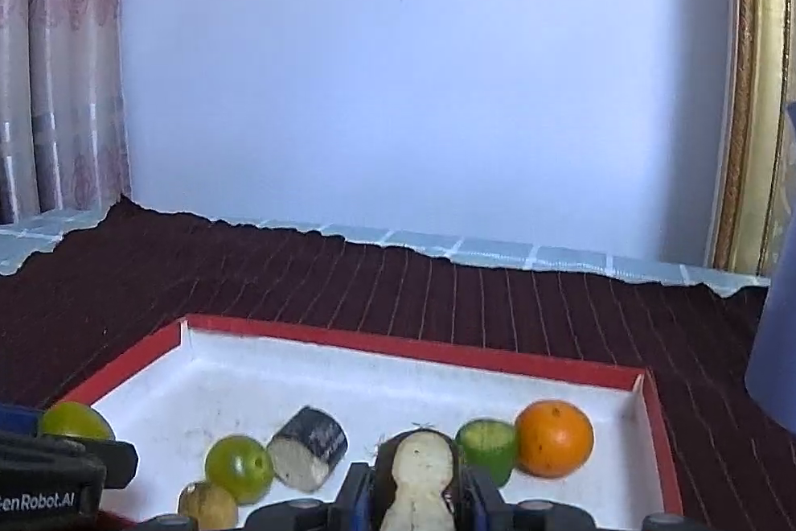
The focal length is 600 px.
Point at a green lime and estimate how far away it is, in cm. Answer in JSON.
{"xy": [240, 465], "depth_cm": 26.9}
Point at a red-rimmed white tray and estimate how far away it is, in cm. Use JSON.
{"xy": [199, 381], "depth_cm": 38.5}
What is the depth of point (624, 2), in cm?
74.7
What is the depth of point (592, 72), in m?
0.808
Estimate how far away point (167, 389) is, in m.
0.376
